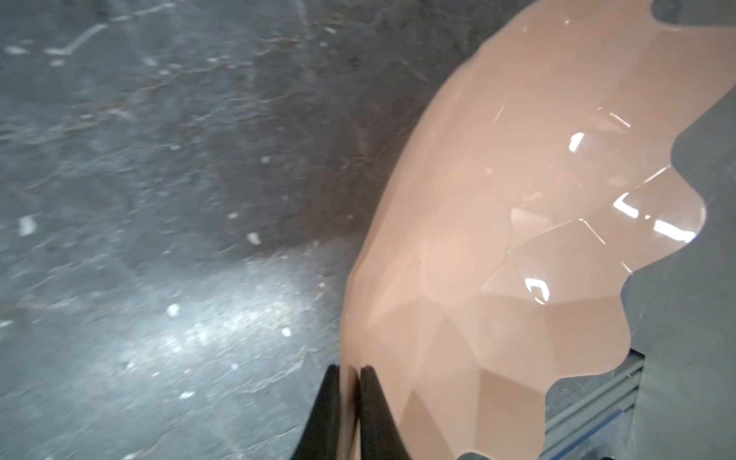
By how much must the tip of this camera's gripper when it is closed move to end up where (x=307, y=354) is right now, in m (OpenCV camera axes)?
(-0.027, 0.023, 0.068)

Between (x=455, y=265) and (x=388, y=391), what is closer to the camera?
(x=388, y=391)

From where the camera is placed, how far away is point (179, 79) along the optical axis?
11.1cm

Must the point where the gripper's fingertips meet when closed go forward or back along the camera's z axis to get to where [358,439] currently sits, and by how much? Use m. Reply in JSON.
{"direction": "back", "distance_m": 0.018}

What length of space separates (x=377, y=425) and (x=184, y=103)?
0.446ft

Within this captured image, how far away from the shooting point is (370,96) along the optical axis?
0.465ft

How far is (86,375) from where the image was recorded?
0.12 m

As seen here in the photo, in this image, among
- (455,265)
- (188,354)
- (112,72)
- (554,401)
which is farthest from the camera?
(554,401)

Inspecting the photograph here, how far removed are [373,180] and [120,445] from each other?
0.621ft

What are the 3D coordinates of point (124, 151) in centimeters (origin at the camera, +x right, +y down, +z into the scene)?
(-9.7, -3.2, 11.0)

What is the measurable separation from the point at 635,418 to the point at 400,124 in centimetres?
52.4

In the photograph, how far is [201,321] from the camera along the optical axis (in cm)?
13.6

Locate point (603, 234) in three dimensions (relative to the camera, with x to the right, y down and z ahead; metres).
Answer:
(0.189, 0.003, 0.193)

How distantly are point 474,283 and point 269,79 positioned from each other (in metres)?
0.18

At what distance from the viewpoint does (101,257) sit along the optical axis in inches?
4.54

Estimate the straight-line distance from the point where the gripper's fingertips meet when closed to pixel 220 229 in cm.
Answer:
9.0

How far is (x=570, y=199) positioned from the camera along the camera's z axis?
0.604ft

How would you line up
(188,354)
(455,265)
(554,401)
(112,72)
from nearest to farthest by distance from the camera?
(112,72), (188,354), (455,265), (554,401)

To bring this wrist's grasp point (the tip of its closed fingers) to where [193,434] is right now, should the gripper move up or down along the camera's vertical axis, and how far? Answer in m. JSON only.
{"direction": "down", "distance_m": 0.059}

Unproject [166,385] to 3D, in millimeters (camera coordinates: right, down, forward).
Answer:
(-98, 77, 136)

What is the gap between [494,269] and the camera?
0.631ft

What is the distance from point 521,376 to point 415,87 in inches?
7.76

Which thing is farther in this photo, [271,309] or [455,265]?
[455,265]

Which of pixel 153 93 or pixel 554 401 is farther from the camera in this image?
pixel 554 401

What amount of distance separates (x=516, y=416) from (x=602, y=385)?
0.26 m

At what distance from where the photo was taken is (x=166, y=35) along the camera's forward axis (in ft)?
0.35

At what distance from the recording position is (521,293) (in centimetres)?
19.7
